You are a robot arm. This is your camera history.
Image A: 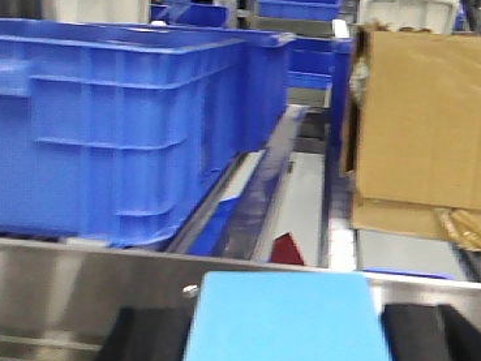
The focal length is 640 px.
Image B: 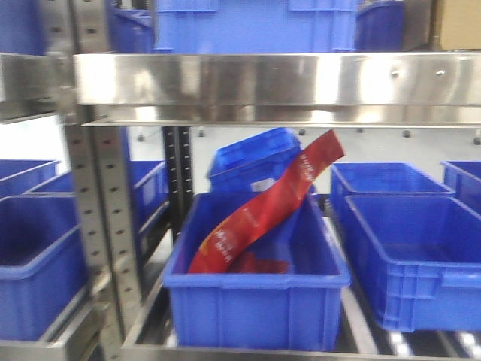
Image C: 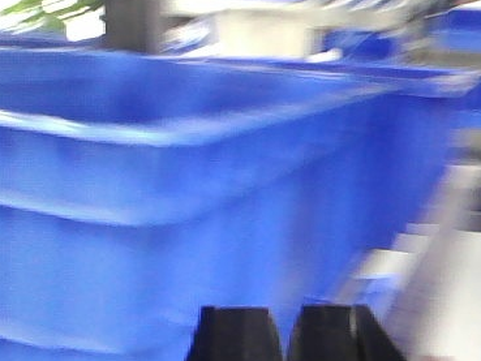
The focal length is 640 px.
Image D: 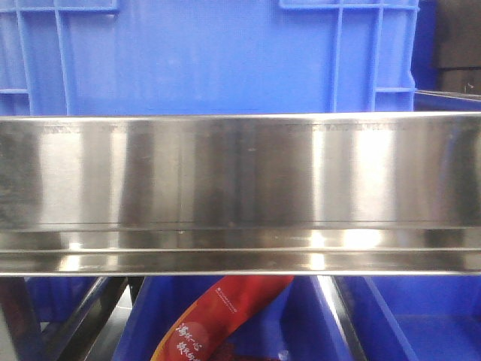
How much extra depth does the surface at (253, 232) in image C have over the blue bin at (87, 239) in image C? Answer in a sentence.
The depth of the surface at (253, 232) in image C exceeds that of the blue bin at (87, 239) in image C by 87 mm.
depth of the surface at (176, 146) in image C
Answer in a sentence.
The distance between the lens and the surface at (176, 146) in image C is 218 mm.
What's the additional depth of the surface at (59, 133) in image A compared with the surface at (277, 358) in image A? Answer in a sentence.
The distance from the camera to the surface at (59, 133) in image A minus the distance to the surface at (277, 358) in image A comes out to 433 mm.
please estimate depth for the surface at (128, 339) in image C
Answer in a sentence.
Measured from the camera, the surface at (128, 339) in image C is 239 mm away.
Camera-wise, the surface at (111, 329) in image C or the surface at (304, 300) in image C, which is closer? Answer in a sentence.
Depth-wise, of the surface at (111, 329) in image C and the surface at (304, 300) in image C, the nearer is the surface at (111, 329) in image C.
